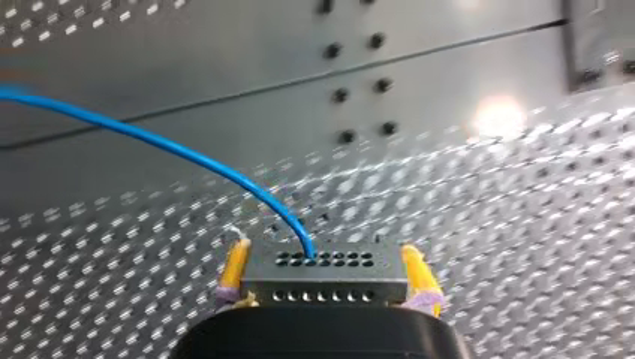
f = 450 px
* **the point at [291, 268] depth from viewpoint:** 4.5 in.
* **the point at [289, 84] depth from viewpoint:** 12.7 in.
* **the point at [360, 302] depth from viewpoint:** 4.6 in.
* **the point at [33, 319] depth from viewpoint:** 13.8 in.
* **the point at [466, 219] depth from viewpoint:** 13.0 in.
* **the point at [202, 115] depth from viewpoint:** 12.8 in.
